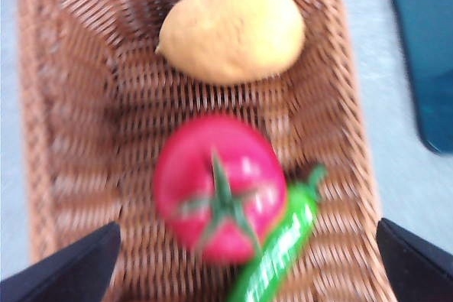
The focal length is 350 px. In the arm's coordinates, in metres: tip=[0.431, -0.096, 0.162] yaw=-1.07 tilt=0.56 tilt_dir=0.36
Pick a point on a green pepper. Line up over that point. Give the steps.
Green pepper: pixel (258, 281)
Going straight down, the gripper lands at: (242, 225)
Error right in the picture ~ 0.013 m
Error up in the picture ~ -0.035 m
Picture right, in the arm's axes = (cos(yaw), sin(yaw)) = (cos(-1.07), sin(-1.07)) = (0.480, -0.877)
Picture up, in the arm's axes = (-sin(yaw), cos(yaw)) = (0.877, 0.480)
Move = error right * picture right + error up * picture up = 0.013 * (0.480, -0.877) + (-0.035) * (0.877, 0.480) = (-0.024, -0.028) m
Goal = tip + move = (0.431, -0.096) + (-0.024, -0.028) = (0.407, -0.124) m
Length of the move = sqrt((-0.024)**2 + (-0.028)**2) = 0.037 m
Lined up to begin with (within 0.02 m)? 0.037 >= 0.02, so no
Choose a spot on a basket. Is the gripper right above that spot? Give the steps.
Basket: pixel (104, 100)
Going straight down, the gripper lands at: (242, 225)
Error right in the picture ~ -0.093 m
Error up in the picture ~ 0.085 m
Picture right, in the arm's axes = (cos(yaw), sin(yaw)) = (cos(-1.07), sin(-1.07)) = (0.480, -0.877)
Picture up, in the arm's axes = (-sin(yaw), cos(yaw)) = (0.877, 0.480)
Move = error right * picture right + error up * picture up = -0.093 * (0.480, -0.877) + 0.085 * (0.877, 0.480) = (0.030, 0.122) m
Goal = tip + move = (0.431, -0.096) + (0.030, 0.122) = (0.461, 0.026) m
Length of the move = sqrt(0.030**2 + 0.122**2) = 0.126 m
Lined up (within 0.02 m)? 0.126 >= 0.02, so no
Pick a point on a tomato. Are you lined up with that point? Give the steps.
Tomato: pixel (219, 187)
Going straight down, the gripper lands at: (242, 225)
Error right in the picture ~ -0.012 m
Error up in the picture ~ 0.020 m
Picture right, in the arm's axes = (cos(yaw), sin(yaw)) = (cos(-1.07), sin(-1.07)) = (0.480, -0.877)
Picture up, in the arm's axes = (-sin(yaw), cos(yaw)) = (0.877, 0.480)
Move = error right * picture right + error up * picture up = -0.012 * (0.480, -0.877) + 0.020 * (0.877, 0.480) = (0.012, 0.020) m
Goal = tip + move = (0.431, -0.096) + (0.012, 0.020) = (0.443, -0.076) m
Length of the move = sqrt(0.012**2 + 0.020**2) = 0.023 m
Lined up (within 0.02 m)? 0.023 >= 0.02, so no
